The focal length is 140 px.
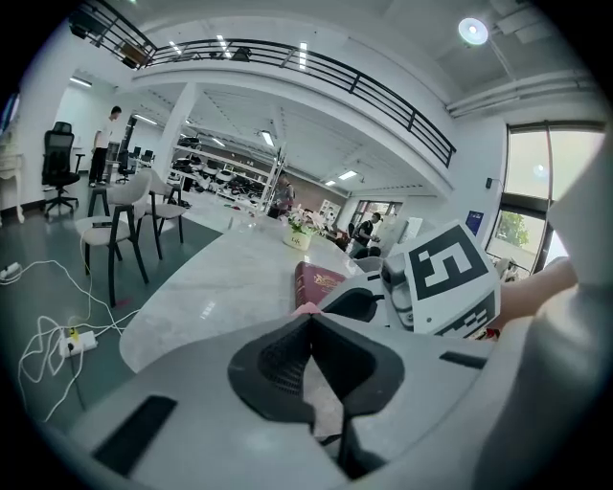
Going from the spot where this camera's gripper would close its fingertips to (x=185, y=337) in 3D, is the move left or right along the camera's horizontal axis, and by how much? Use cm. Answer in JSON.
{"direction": "left", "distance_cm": 16.5}

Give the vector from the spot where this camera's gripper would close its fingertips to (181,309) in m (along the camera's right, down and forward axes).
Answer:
(-0.197, 0.047, 0.056)

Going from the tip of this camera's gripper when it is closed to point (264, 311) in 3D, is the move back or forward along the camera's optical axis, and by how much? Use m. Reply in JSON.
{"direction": "forward", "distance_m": 0.137}

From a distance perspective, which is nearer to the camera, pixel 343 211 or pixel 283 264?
pixel 283 264

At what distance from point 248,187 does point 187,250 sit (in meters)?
1.349

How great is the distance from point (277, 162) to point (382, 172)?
2942 mm

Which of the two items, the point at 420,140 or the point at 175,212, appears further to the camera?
the point at 420,140

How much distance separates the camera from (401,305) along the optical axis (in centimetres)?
10.7

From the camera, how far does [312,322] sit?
10.2 cm

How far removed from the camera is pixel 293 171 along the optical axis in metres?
4.598

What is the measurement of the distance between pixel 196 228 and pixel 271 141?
119.98 inches

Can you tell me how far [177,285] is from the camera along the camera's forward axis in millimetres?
199

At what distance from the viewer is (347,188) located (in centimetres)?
473.4

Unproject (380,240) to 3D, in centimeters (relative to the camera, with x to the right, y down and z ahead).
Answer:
(188.5, -5.8, 347.9)

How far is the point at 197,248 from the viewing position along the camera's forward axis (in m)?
1.532

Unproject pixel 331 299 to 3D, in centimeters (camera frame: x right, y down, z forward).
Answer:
(3.2, 7.2, 17.7)

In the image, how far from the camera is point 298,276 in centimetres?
36.5

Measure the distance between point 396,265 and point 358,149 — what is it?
357.6 cm

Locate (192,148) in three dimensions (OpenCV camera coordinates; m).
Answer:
(-2.074, -1.718, 1.948)

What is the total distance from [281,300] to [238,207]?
2.845 meters

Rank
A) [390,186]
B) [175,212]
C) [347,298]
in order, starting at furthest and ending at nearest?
1. [390,186]
2. [175,212]
3. [347,298]

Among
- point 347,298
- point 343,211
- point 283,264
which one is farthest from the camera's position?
point 343,211

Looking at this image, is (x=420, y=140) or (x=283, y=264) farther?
(x=420, y=140)

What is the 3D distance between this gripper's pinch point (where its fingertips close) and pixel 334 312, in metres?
0.073

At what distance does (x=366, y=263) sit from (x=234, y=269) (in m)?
1.113

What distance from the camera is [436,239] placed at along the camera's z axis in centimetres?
10.0

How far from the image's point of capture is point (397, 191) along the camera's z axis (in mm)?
3820
